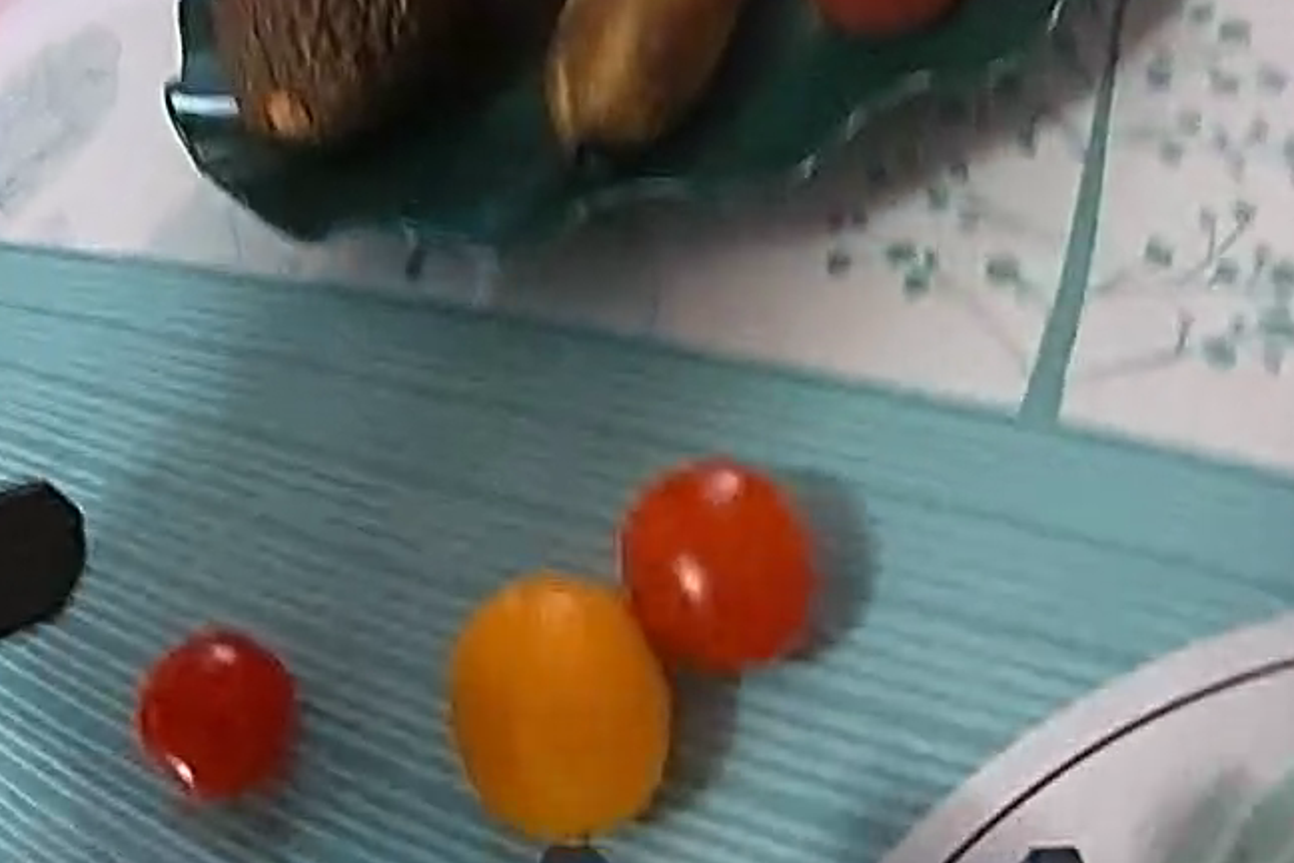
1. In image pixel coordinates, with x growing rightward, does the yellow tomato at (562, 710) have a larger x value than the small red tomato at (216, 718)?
Yes
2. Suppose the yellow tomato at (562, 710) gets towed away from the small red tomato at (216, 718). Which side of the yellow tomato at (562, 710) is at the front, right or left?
Right
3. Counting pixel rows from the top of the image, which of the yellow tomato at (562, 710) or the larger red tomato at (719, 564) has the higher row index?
The yellow tomato
